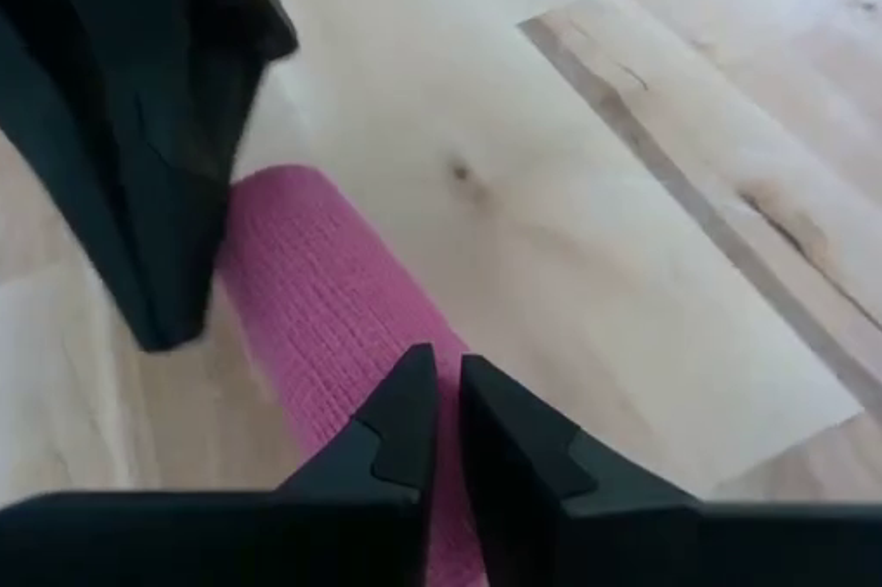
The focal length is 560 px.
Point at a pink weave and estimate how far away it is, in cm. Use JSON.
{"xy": [333, 307], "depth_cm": 12.1}
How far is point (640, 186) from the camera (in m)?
0.17
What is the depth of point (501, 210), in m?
0.17
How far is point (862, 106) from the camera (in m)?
0.17
